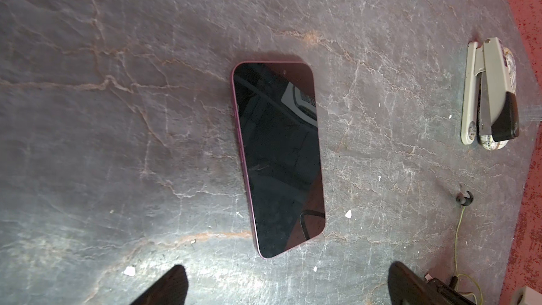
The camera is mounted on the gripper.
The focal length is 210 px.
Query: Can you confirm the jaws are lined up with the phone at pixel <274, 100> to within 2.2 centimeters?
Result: No
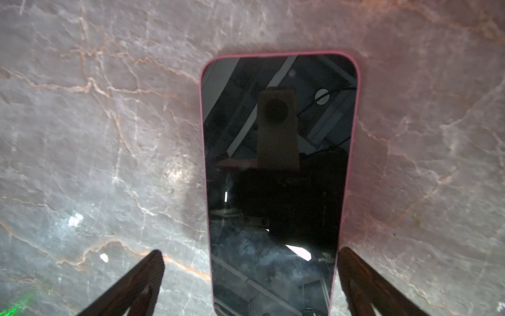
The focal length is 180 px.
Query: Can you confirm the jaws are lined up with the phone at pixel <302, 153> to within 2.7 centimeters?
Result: No
